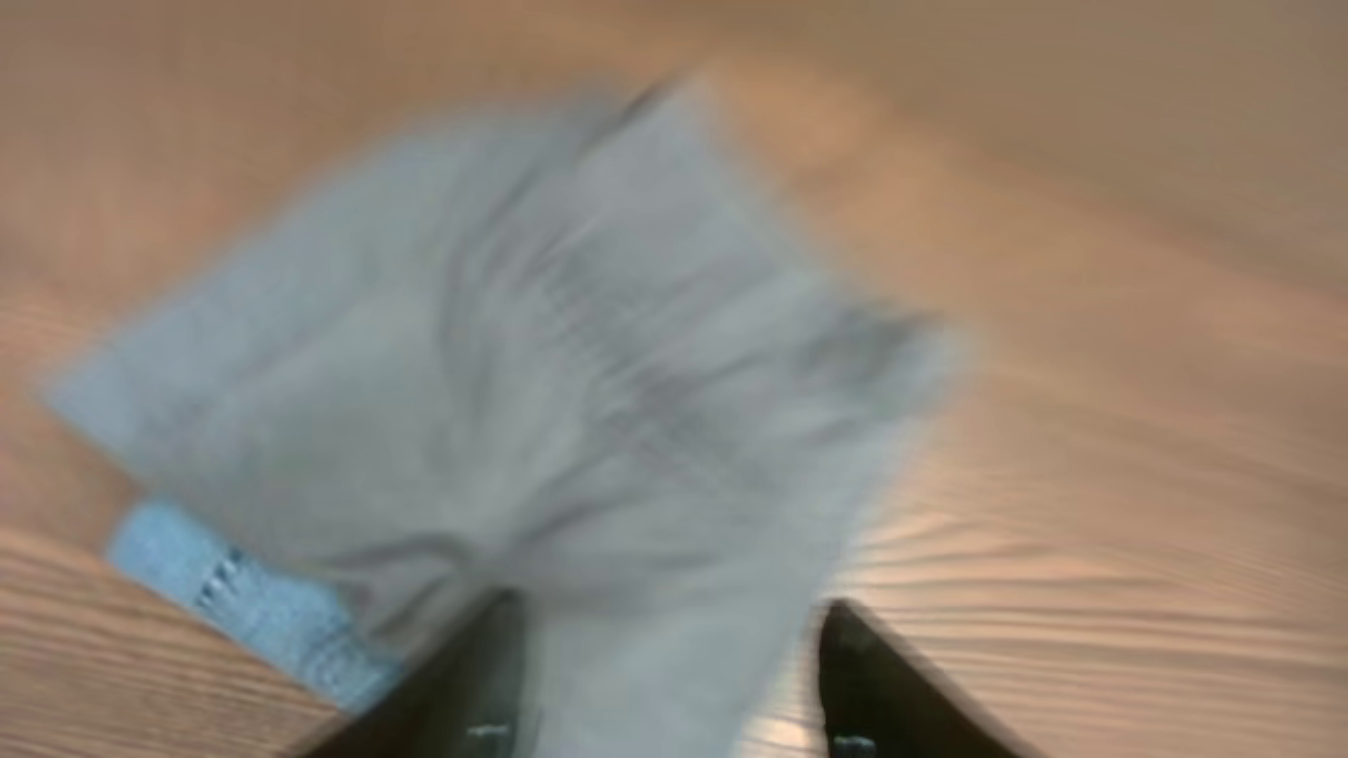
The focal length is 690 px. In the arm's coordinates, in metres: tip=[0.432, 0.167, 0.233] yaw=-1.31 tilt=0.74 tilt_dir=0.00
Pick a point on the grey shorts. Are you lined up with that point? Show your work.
Grey shorts: at (569, 401)
Going straight down, the gripper lands at: (564, 581)
Gap right in the image ≈ -0.002 m
Gap up in the image ≈ 0.068 m
Image right, in the arm's axes = (cos(yaw), sin(yaw)) = (cos(-1.31), sin(-1.31)) = (0.258, -0.966)
Image up, in the arm's axes = (-sin(yaw), cos(yaw)) = (0.966, 0.258)
Move = gap right · image right + gap up · image up = -0.002 · (0.258, -0.966) + 0.068 · (0.966, 0.258) = (0.065, 0.019) m
Goal = tip + move = (0.432, 0.167) + (0.065, 0.019) = (0.497, 0.186) m
Distance to move = √(0.065² + 0.019²) = 0.068 m
Lined up (within 0.02 m)? 0.068 ≥ 0.02, so no
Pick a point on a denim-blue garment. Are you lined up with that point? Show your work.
Denim-blue garment: at (241, 601)
Going straight down, the gripper lands at: (564, 581)
Gap right in the image ≈ -0.119 m
Gap up in the image ≈ -0.010 m
Image right, in the arm's axes = (cos(yaw), sin(yaw)) = (cos(-1.31), sin(-1.31)) = (0.258, -0.966)
Image up, in the arm's axes = (-sin(yaw), cos(yaw)) = (0.966, 0.258)
Move = gap right · image right + gap up · image up = -0.119 · (0.258, -0.966) + (-0.010) · (0.966, 0.258) = (-0.040, 0.112) m
Goal = tip + move = (0.432, 0.167) + (-0.040, 0.112) = (0.392, 0.279) m
Distance to move = √((-0.040)² + 0.112²) = 0.119 m
Lined up (within 0.02 m)? 0.119 ≥ 0.02, so no
